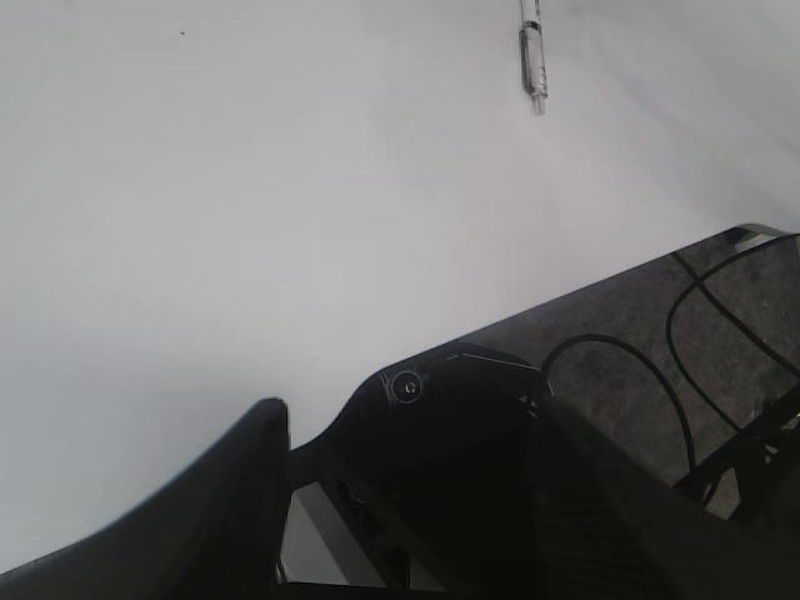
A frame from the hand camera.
- What is the separation between the fingertips and the pen in mm?
= 369
